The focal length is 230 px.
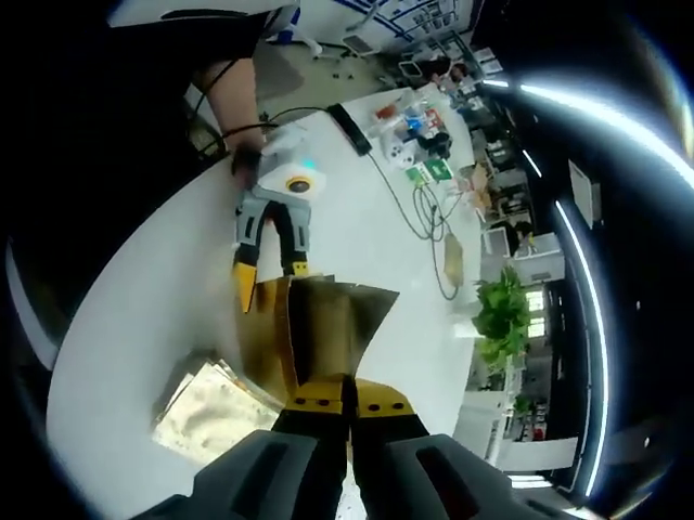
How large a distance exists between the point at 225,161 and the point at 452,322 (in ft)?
2.86

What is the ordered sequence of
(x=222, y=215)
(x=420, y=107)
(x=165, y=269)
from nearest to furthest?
(x=165, y=269), (x=222, y=215), (x=420, y=107)

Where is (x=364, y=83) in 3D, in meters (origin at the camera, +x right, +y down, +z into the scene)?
(0.075, -2.437, 2.344)

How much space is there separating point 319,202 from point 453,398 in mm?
877

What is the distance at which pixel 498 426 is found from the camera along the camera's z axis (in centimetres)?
196.7

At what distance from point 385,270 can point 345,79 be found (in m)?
2.69

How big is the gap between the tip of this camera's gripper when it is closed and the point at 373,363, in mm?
357

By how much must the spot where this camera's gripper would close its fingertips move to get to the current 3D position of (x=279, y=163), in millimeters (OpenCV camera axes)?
(-91, -159, 76)

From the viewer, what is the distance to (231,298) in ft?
0.88

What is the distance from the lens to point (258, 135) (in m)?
0.27

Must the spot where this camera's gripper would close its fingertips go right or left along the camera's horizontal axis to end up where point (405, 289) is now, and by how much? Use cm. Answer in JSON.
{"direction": "right", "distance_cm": 10.8}

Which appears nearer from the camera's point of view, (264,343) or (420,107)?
(264,343)

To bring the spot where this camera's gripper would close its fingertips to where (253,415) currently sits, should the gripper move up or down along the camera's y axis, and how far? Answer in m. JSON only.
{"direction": "down", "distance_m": 0.127}

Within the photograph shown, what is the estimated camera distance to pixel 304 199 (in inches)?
10.16

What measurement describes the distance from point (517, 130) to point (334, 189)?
5.85 meters

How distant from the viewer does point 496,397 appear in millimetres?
2148

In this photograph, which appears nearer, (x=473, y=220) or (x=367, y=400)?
(x=367, y=400)

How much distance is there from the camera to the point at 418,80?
8.214 feet

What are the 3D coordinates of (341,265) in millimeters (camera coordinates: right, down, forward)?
(-34, -2, 431)

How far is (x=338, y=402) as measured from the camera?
8.3 cm

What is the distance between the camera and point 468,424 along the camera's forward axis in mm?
835

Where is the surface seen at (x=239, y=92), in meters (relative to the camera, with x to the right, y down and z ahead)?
(-0.180, -0.261, 0.234)

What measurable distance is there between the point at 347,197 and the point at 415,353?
17.32 inches

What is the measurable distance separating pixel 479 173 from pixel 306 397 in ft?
5.00

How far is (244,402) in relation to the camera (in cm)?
21.5

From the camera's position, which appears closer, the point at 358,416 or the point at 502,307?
the point at 358,416

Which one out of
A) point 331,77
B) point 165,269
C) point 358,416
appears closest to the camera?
point 358,416
